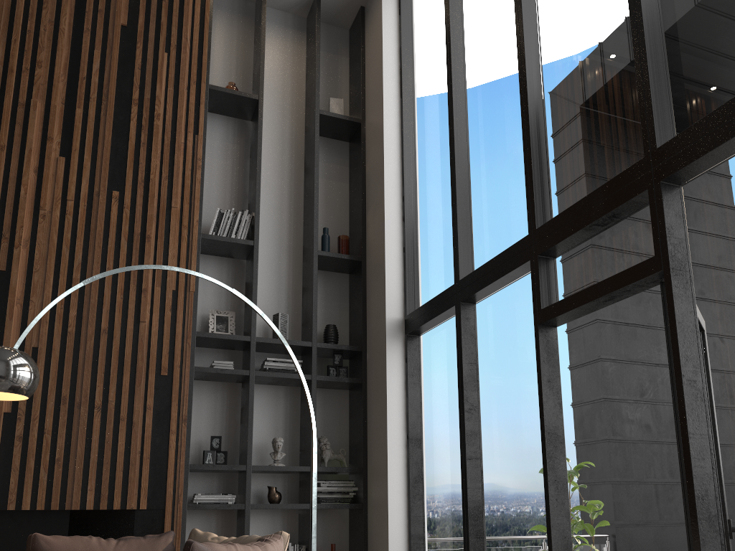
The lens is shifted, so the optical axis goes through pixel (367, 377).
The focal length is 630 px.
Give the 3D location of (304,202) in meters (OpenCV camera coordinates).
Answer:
(-0.58, -1.61, 5.76)

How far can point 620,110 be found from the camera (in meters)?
3.08

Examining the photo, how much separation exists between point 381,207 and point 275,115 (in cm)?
153

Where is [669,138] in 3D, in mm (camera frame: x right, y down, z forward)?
(1321, -1046, 2750)

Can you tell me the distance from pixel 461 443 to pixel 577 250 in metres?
1.43

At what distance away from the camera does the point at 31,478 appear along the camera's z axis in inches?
162

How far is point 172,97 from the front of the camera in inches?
196

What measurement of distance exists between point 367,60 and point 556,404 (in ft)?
13.5

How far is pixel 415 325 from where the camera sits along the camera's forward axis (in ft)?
16.0

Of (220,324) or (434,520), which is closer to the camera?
(434,520)

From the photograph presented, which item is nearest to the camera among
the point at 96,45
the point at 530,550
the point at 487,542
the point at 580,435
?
the point at 530,550

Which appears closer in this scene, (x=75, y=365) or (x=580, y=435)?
(x=75, y=365)

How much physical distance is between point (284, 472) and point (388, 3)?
14.0ft

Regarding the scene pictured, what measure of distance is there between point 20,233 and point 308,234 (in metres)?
2.25

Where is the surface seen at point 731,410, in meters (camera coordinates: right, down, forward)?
(1.39, 0.12, 2.41)

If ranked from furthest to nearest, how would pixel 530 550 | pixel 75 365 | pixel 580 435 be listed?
pixel 580 435, pixel 75 365, pixel 530 550

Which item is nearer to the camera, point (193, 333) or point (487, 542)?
point (487, 542)

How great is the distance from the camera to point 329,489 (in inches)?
200

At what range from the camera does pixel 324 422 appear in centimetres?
546

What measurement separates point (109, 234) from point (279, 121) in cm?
213

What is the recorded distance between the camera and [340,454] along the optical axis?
5296mm

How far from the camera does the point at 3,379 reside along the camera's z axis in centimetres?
263

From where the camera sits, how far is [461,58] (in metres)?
4.65
